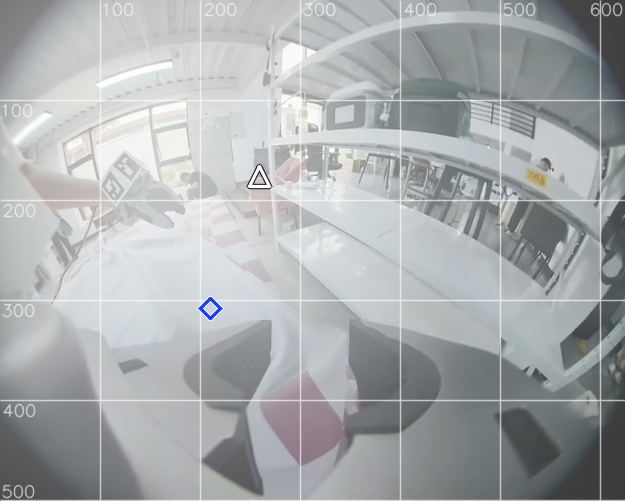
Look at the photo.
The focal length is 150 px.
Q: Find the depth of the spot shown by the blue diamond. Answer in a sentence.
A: The spot shown by the blue diamond has a depth from the camera of 18.0 cm.
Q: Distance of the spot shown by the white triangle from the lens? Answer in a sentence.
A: The depth of the spot shown by the white triangle is 354.3 cm.
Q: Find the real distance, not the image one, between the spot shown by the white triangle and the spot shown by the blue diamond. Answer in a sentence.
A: The straight-line distance between the spot shown by the white triangle and the spot shown by the blue diamond is 407.7 cm.
